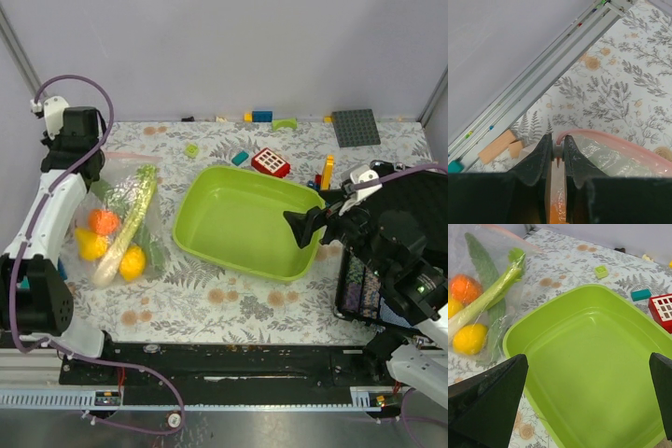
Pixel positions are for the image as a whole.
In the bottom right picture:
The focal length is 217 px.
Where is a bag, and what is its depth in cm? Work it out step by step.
Position in the image: (469, 284)
Edges: (453, 351), (498, 226)
Size in the image = sqrt((498 - 453)^2 + (351 - 226)^2) = 133 px
Physical size ≈ 30.8 cm
Depth = focal length * physical size / size in the image = 217 * 30.8 / 133 = 50.3 cm
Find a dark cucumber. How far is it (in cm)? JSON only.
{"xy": [482, 258], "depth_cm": 50.6}
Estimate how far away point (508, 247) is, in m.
0.484
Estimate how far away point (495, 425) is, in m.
0.101
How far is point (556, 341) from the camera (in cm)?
53.1
